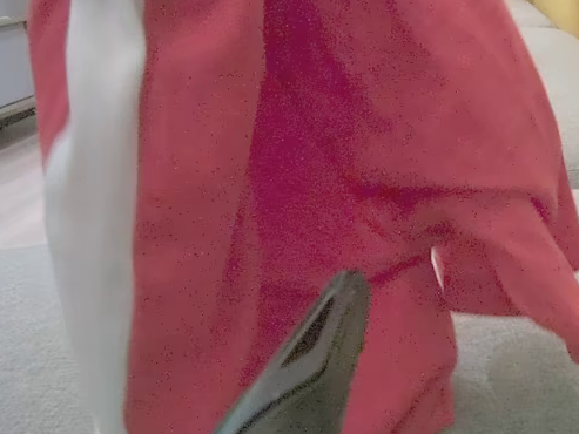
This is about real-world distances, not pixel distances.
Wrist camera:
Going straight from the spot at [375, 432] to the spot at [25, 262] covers 394 mm.
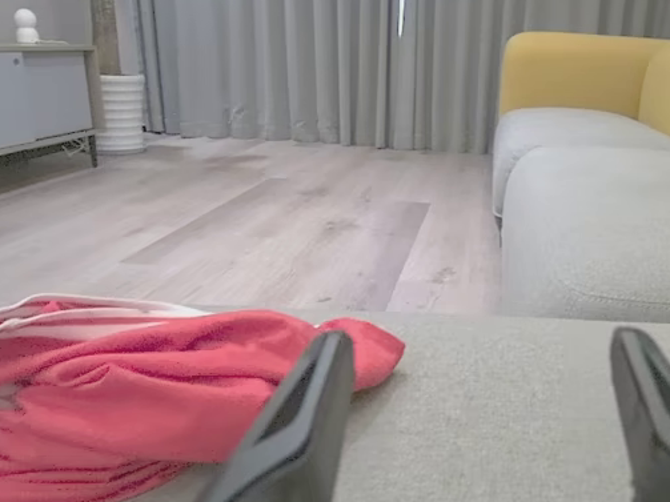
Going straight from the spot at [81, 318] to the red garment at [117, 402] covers 51 mm.
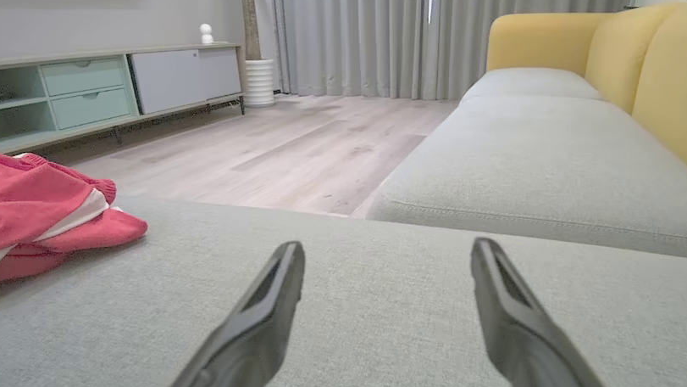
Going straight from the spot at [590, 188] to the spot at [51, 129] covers 2259 mm.
